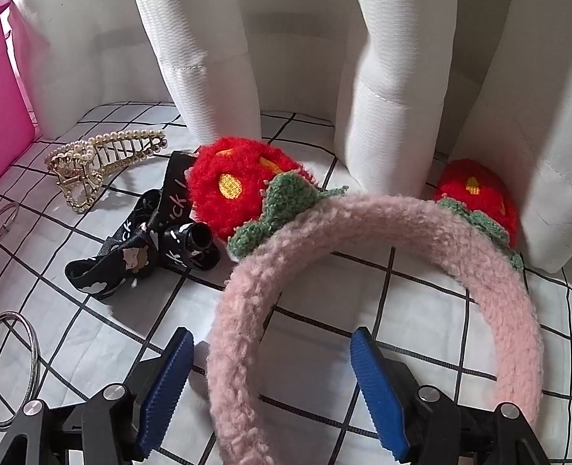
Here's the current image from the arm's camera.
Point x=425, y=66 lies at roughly 96 mm from the camera.
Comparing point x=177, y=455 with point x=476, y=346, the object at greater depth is point x=476, y=346.
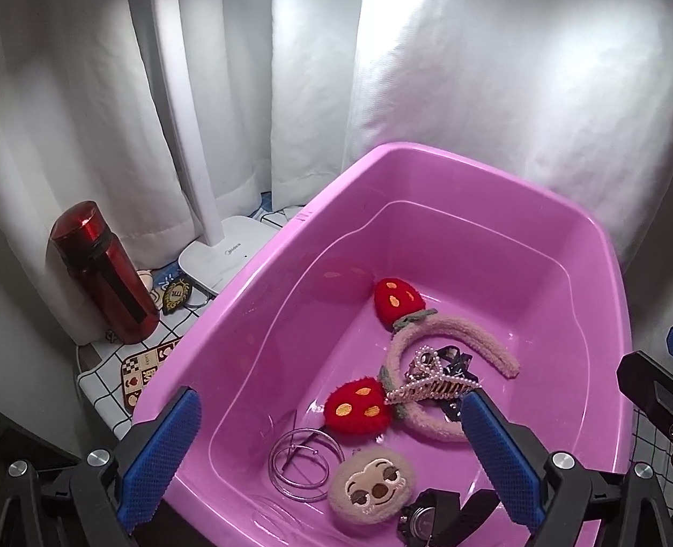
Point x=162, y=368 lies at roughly 132 mm from the camera.
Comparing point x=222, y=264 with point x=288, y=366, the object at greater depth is point x=222, y=264.
